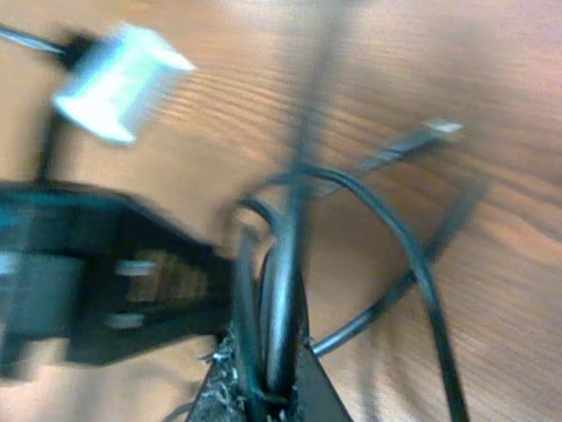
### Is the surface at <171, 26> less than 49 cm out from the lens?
nope

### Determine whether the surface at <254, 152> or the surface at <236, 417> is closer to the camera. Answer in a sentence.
The surface at <236, 417> is closer to the camera.

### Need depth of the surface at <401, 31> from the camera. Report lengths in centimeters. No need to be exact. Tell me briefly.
37 cm, roughly.

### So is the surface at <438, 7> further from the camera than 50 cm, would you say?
nope

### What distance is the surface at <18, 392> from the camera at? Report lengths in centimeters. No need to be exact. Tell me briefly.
Roughly 44 cm.

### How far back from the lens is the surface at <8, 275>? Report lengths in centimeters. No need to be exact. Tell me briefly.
Estimated at 13 cm.

